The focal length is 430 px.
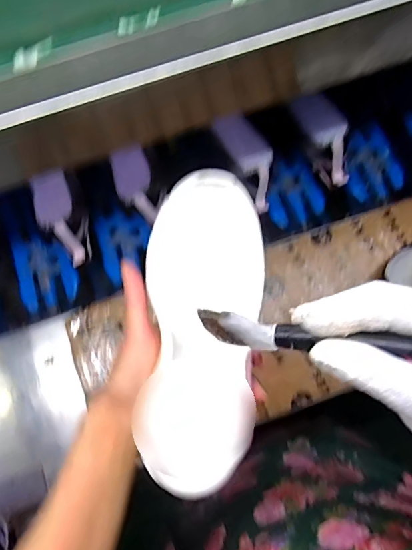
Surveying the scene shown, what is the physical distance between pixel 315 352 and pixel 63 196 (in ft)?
1.575

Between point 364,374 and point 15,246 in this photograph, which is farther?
point 15,246

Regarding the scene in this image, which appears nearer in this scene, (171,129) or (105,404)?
(105,404)

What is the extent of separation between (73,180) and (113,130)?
4.72 inches

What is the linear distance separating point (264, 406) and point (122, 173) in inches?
15.38

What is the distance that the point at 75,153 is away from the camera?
69.6 centimetres

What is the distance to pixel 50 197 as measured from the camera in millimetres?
618

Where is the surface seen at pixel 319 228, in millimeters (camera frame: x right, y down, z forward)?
(171, -70, 651)

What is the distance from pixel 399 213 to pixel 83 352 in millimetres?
510

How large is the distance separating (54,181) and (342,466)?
0.564 meters

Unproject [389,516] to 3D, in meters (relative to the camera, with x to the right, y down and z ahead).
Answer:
(0.166, 0.219, 0.391)

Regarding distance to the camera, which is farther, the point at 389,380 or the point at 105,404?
the point at 105,404

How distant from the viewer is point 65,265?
67.8 centimetres

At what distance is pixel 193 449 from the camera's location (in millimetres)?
315

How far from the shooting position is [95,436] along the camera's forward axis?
1.038 ft

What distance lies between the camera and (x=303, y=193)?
70.4cm

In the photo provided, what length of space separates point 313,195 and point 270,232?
0.095 meters

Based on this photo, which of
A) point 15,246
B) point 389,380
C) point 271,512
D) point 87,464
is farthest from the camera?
point 15,246

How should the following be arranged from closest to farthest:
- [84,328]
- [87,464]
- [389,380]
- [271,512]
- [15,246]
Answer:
[389,380], [87,464], [271,512], [84,328], [15,246]

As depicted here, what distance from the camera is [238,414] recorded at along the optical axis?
31.8 centimetres

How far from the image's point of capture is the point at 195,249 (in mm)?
316

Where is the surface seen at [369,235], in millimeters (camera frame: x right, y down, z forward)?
(248, -60, 653)

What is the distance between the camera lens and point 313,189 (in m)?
0.705
